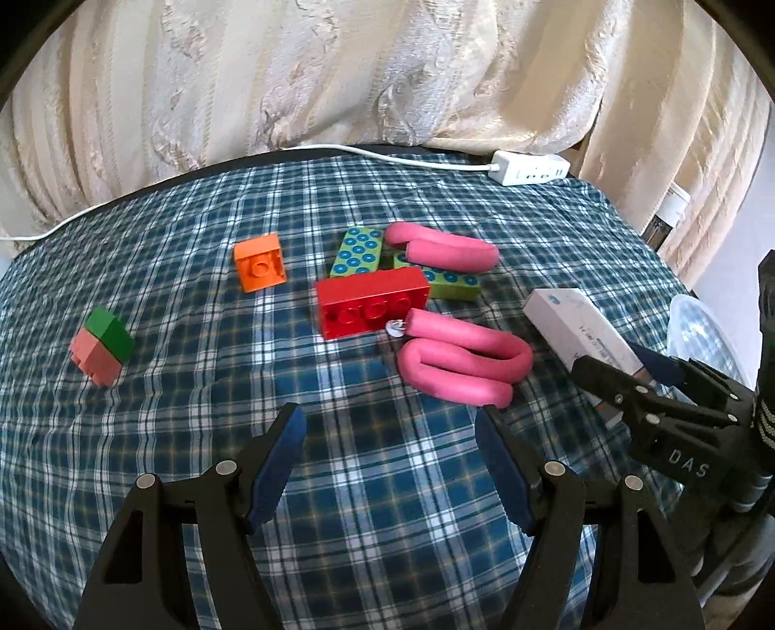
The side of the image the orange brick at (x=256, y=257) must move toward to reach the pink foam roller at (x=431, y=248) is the right.
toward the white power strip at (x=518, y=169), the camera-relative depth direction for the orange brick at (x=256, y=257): farther
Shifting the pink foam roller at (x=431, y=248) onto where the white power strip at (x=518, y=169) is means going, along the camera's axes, 149 millimetres right, 164 millimetres up and 144 millimetres forward.
